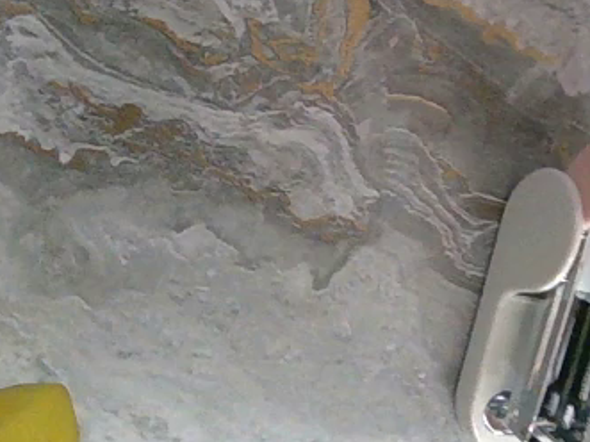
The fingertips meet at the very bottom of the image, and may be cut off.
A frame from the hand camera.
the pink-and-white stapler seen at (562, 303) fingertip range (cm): 6.4
